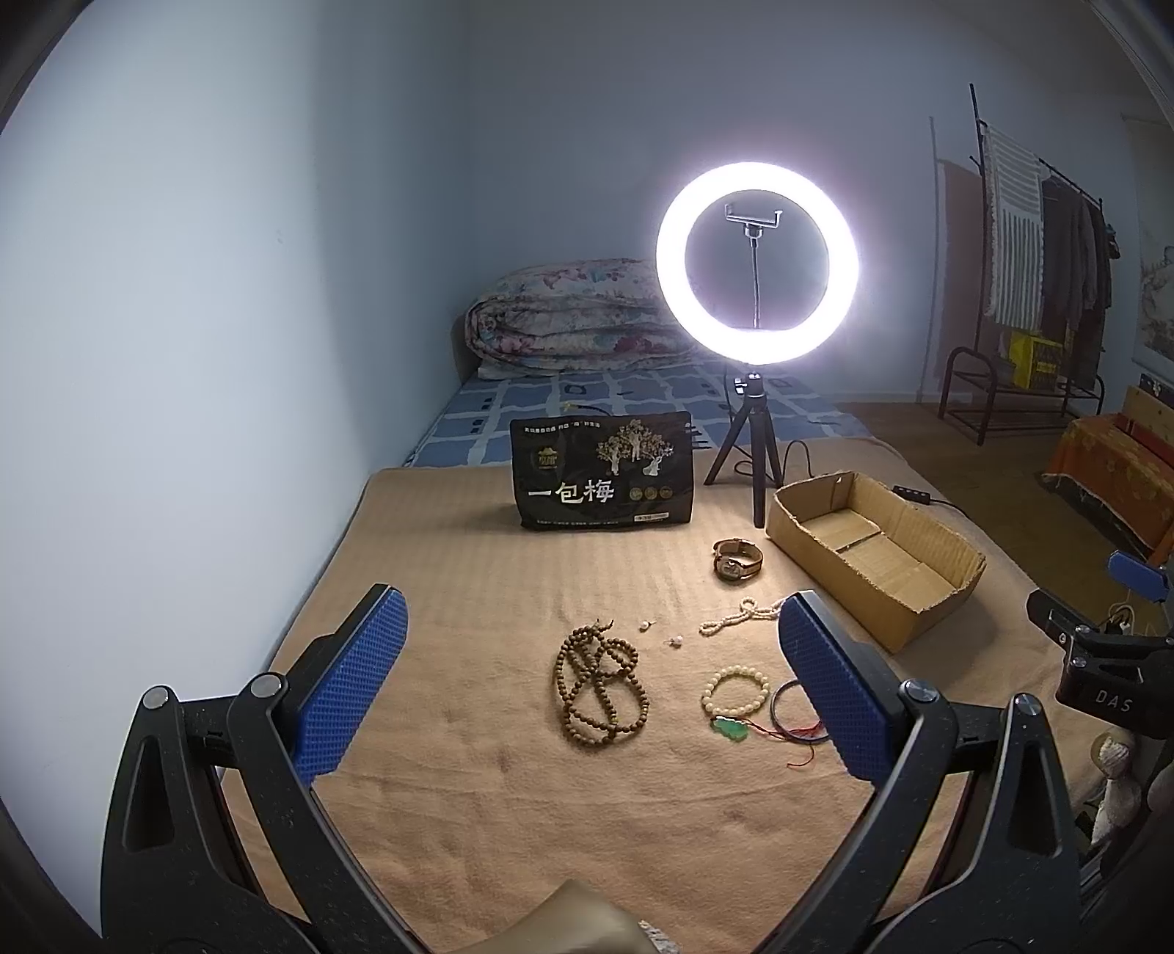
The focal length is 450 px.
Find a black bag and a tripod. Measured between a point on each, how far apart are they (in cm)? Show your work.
Black bag: pixel (585, 468), depth ≈ 58.6 cm
Tripod: pixel (756, 412), depth ≈ 58.2 cm
Offset in the image plane ≈ 24.4 cm
Depth offset = 58.6 − 58.2 = 0.4 cm
Straight-line distance = √(offset in the image plane² + depth offset²) = √(24.4² + 0.4²) = 24.4 cm
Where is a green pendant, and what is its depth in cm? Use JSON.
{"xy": [727, 726], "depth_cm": 32.1}
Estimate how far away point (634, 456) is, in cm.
58.1
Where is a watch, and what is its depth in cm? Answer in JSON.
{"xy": [735, 558], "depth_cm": 52.5}
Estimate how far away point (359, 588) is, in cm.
49.3
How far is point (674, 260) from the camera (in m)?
0.493
